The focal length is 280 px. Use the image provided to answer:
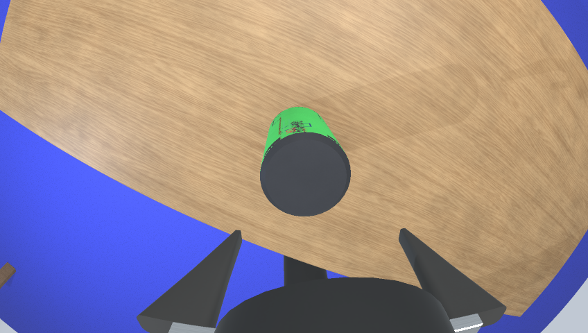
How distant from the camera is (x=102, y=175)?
1305mm

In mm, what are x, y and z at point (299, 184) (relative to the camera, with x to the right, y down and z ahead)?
(4, 13, 198)

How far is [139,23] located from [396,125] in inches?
12.63

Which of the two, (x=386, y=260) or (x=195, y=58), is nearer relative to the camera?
(x=195, y=58)

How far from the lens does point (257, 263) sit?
1.530 metres

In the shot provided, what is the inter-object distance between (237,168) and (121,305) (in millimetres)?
2148

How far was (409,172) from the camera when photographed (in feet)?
1.088

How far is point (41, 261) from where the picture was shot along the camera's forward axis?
1.554m

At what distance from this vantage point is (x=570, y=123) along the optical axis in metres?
0.312

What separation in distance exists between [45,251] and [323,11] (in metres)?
2.488

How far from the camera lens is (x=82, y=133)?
0.297 meters

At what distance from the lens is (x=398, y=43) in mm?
275

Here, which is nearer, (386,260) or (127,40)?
(127,40)

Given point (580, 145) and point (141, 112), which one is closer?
point (141, 112)

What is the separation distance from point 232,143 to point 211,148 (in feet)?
0.084

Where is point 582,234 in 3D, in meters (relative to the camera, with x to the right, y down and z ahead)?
(0.719, 0.168, 0.414)

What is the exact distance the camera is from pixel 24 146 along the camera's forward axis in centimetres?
121.0
